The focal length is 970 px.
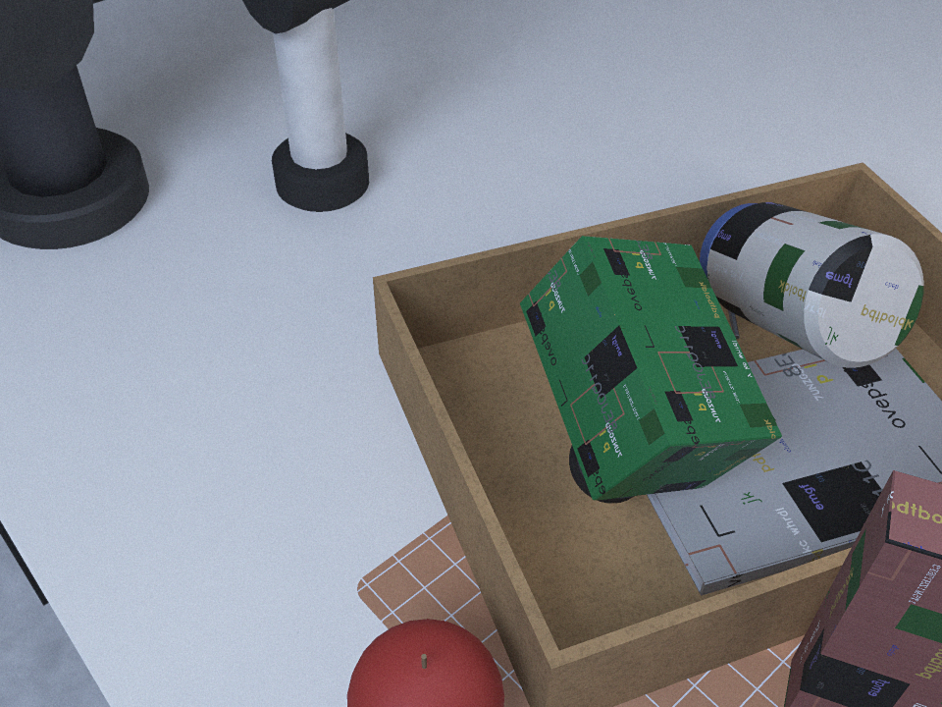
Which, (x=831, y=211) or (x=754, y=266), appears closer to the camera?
(x=754, y=266)

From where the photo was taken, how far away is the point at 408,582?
0.579 meters

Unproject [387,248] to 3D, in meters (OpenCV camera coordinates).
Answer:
(-0.069, -0.086, 0.796)

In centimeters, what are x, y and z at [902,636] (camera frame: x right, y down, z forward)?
(19.3, 12.7, 43.3)

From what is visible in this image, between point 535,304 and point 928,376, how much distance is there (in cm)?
31.1

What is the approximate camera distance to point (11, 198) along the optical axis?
2.559ft

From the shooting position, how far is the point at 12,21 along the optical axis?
0.664 metres

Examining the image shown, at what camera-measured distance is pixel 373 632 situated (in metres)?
0.558

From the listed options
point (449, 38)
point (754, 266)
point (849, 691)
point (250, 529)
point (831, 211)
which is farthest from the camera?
point (449, 38)

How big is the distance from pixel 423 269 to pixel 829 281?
0.860 feet

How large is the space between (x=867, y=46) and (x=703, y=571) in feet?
2.359

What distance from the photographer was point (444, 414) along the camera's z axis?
22.54 inches

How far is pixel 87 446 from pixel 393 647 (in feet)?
0.960

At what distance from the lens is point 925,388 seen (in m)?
0.671

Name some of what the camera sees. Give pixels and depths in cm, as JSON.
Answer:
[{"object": "box", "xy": [645, 368], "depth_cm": 52.4}]

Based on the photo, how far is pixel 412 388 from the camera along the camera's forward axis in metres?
0.619

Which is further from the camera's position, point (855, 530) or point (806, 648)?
point (855, 530)

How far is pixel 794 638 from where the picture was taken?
0.556 m
